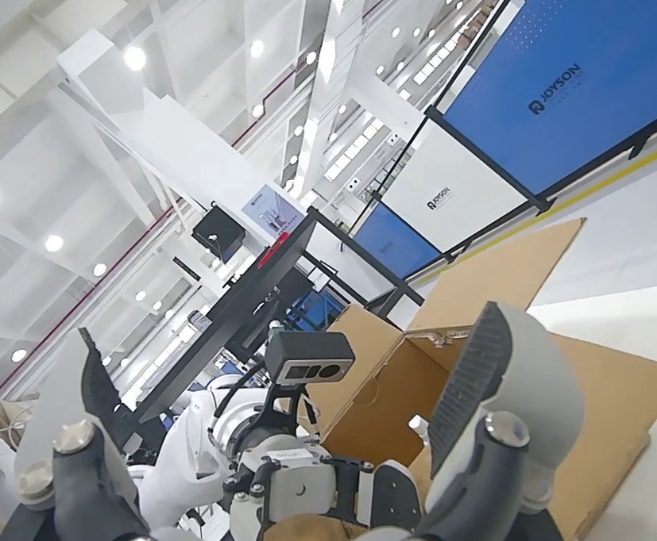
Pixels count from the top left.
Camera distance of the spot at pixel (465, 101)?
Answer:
Roughly 294 centimeters
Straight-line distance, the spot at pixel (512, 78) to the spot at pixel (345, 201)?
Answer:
Roughly 366 centimeters
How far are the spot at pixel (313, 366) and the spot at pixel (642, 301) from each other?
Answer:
Roughly 43 centimeters
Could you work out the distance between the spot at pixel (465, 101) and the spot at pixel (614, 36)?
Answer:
Roughly 105 centimeters
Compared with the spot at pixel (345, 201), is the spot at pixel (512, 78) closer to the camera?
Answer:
Yes
